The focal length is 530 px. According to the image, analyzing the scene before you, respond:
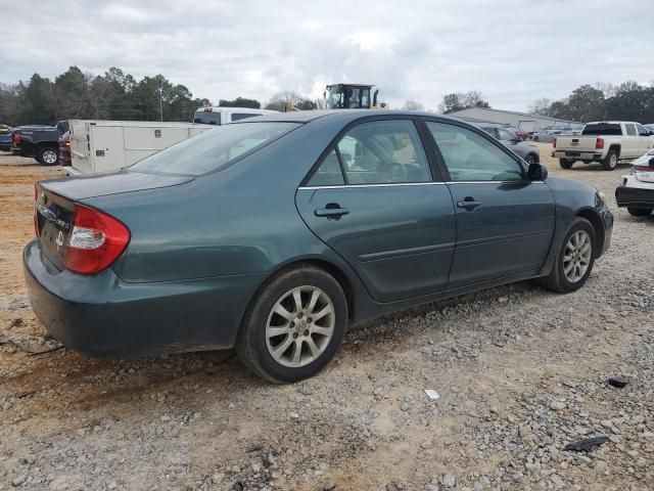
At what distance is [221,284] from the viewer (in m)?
2.70

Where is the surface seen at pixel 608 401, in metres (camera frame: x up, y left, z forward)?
(-0.89, -1.61, 3.01)

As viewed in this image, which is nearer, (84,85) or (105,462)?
(105,462)

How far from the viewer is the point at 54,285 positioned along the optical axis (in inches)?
102

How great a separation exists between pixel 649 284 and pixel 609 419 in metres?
2.86

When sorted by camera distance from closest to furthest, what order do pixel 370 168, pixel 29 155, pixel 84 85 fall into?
pixel 370 168 < pixel 29 155 < pixel 84 85

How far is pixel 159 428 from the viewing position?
270 cm

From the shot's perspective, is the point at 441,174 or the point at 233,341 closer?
the point at 233,341

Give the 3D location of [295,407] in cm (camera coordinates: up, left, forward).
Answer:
(-89, 17, 290)

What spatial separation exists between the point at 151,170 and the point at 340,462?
2100 mm

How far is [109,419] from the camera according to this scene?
277 centimetres

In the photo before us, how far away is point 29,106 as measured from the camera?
2635 inches

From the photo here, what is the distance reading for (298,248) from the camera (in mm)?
2910

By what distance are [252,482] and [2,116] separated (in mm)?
79781

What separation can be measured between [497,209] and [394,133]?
3.31ft

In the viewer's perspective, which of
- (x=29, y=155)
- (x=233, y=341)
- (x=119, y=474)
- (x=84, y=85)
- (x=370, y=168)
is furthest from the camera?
(x=84, y=85)

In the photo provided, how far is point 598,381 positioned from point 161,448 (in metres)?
2.58

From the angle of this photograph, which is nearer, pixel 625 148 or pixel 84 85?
pixel 625 148

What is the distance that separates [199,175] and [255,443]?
1.45 metres

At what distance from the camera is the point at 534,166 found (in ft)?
14.0

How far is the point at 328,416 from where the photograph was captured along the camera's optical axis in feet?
9.27

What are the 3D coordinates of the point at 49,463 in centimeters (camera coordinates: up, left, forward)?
(-100, 127, 241)

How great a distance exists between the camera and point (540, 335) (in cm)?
394
